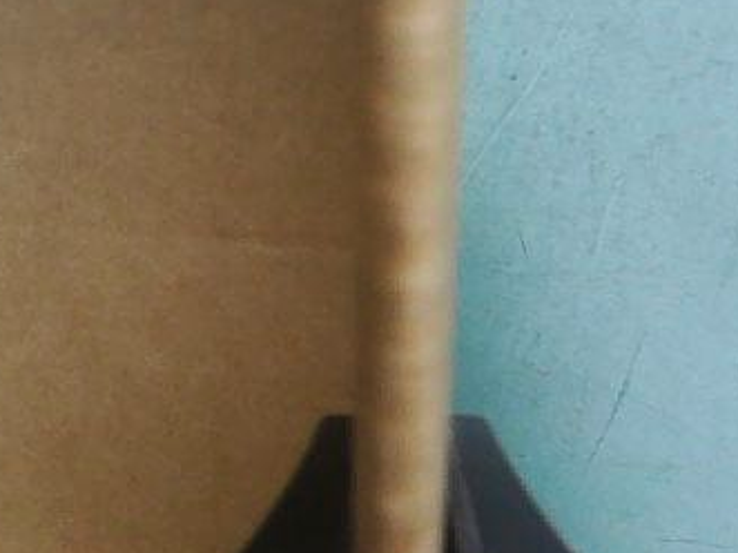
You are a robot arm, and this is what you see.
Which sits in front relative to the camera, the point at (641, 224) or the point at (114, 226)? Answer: point at (114, 226)
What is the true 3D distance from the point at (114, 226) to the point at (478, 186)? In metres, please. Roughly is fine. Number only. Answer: 0.20
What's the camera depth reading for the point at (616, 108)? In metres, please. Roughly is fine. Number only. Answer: 0.35
